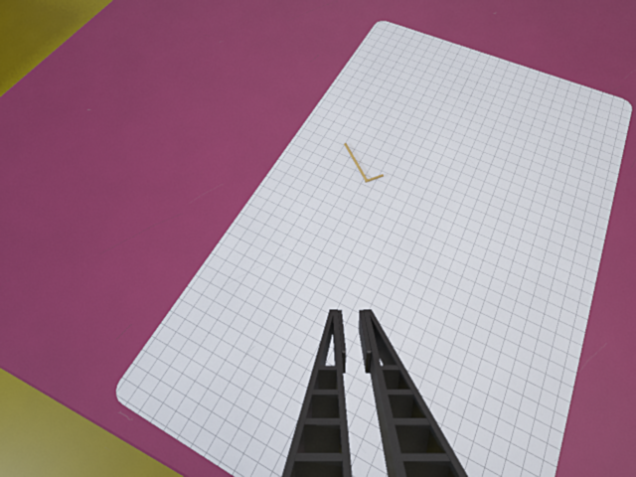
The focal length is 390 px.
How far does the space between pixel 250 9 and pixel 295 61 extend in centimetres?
10.5

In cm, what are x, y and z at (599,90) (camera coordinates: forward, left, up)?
(40.3, -29.4, 15.4)

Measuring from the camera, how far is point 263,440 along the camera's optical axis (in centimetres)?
25.4

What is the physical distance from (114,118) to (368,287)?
297mm

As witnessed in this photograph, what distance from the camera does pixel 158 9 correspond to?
18.10 inches

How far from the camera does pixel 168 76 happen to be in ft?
1.342

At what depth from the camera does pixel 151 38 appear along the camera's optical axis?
43.6 cm

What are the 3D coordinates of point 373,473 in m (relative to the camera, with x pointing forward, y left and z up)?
(0.246, -0.035, -0.150)

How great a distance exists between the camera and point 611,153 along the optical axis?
36.4 centimetres

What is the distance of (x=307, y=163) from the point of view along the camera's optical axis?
357 mm

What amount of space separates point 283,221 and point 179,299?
0.341 feet

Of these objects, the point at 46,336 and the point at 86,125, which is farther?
the point at 86,125

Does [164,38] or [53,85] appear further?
[164,38]

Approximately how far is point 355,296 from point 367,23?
1.094 feet

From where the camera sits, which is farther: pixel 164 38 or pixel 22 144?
pixel 164 38

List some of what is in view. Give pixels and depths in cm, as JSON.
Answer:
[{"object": "hex key", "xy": [360, 168], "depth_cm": 35.1}]

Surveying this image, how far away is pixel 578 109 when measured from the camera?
0.389m

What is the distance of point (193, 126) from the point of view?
0.378m
